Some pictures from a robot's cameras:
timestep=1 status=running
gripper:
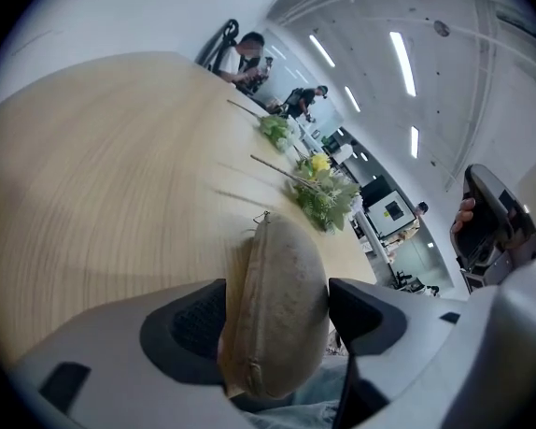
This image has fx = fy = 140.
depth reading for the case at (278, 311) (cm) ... 7.2
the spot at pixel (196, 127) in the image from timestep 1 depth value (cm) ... 21.1
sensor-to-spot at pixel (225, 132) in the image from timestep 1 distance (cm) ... 27.1
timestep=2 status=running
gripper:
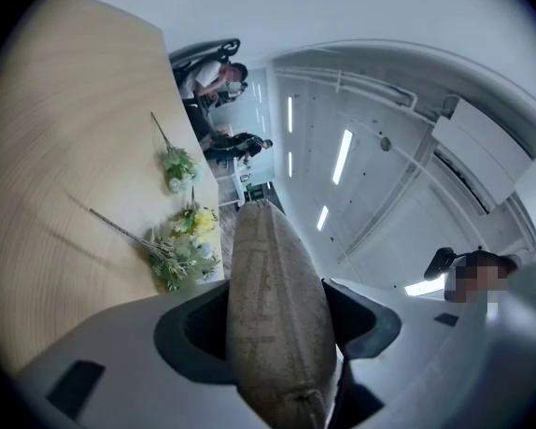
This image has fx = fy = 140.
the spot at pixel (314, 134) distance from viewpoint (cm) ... 426.4
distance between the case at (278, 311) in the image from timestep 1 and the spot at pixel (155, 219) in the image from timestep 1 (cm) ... 12.0
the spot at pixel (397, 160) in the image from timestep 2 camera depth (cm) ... 184.0
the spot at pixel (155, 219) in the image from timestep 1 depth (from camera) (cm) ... 10.7
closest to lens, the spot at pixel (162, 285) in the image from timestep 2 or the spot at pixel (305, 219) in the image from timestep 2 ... spot at pixel (162, 285) in the image from timestep 2
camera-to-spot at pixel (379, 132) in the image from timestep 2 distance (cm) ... 200.3
